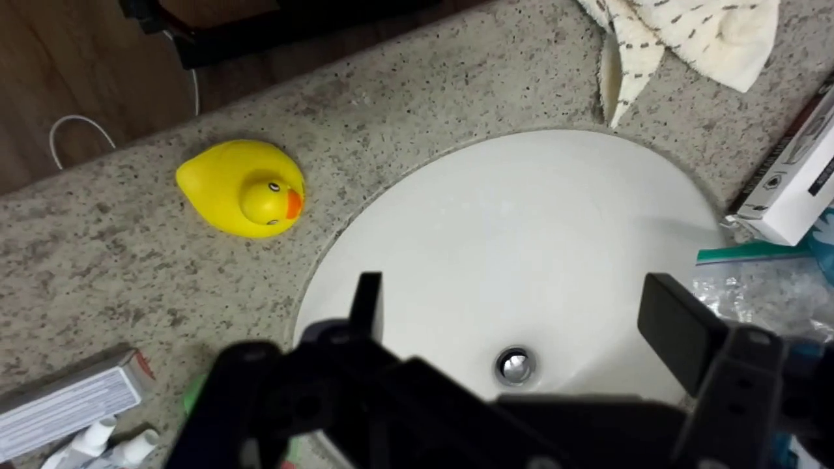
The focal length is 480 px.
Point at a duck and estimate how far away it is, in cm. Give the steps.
Position in the image: (242, 180)
Edges: (216, 145), (278, 233)
Size in the image = √((278 - 216)² + (233 - 145)²) = 108 px
True size ≈ 7.7 cm
Depth = focal length · true size / size in the image = 480 · 7.7 / 108 = 34.2 cm
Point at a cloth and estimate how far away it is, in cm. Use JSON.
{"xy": [717, 31], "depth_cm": 39.9}
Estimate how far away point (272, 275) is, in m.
0.394
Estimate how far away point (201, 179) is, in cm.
34.1
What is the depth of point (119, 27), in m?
1.073
